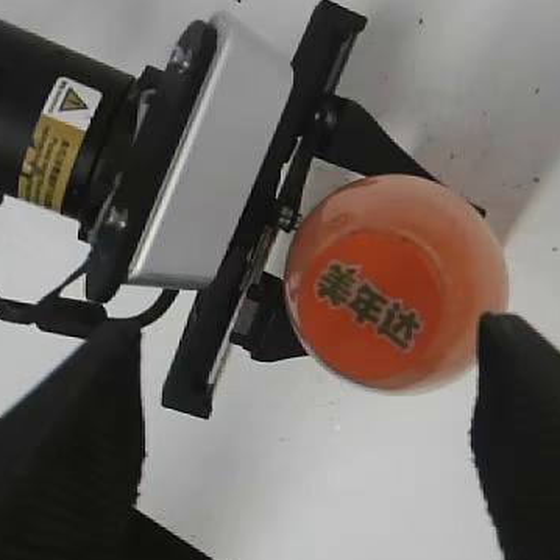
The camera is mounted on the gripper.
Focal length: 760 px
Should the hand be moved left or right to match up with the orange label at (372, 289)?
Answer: right
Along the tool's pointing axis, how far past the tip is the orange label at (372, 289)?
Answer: 2.7 cm
